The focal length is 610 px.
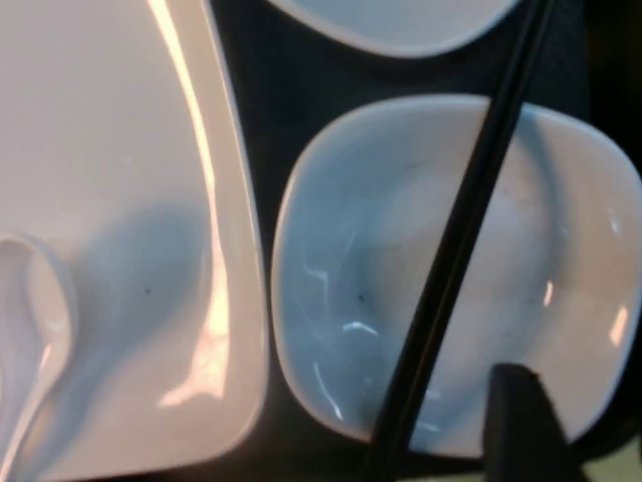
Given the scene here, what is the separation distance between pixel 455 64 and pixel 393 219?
0.195ft

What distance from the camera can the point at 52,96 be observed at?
0.23 metres

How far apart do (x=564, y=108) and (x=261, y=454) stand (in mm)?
184

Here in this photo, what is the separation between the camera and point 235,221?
0.23 m

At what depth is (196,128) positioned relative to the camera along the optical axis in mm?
228

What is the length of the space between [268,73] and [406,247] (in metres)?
0.08

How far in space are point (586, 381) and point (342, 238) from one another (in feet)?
0.33

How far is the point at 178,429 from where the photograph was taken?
0.834 feet

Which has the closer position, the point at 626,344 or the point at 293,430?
the point at 626,344

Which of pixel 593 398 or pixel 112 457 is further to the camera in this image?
pixel 112 457

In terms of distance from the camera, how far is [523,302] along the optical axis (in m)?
0.23

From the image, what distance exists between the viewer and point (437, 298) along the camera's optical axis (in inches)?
9.01

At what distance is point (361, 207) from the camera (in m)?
0.22

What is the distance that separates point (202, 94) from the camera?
0.733 feet

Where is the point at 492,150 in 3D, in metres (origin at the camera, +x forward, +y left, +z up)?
(0.199, -0.057, 0.030)

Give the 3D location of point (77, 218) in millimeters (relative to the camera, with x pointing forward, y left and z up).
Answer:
(244, 94, 9)

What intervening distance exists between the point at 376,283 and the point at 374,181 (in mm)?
42

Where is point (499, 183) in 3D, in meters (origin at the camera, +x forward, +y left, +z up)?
(0.216, -0.064, 0.021)

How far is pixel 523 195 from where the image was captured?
0.22 meters

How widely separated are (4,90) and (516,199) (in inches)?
7.58
